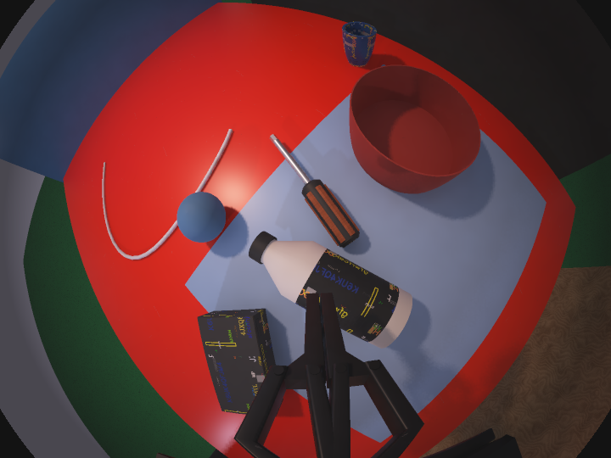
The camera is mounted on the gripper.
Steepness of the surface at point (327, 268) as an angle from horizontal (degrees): 31
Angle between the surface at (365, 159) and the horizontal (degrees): 86
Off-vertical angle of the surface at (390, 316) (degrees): 81
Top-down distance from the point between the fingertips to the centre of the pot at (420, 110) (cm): 19.1
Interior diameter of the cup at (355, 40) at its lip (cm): 4.0
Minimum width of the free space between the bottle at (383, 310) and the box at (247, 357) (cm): 3.4
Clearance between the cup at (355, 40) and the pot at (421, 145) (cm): 6.8
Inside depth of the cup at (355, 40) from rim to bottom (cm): 5.9
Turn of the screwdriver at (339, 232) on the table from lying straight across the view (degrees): 56
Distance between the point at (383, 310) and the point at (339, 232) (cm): 8.3
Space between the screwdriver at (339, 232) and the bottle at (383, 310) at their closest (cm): 1.0
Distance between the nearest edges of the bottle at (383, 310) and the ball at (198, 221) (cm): 4.8
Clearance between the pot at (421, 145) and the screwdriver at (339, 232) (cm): 4.6
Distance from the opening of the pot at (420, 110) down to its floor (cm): 6.1
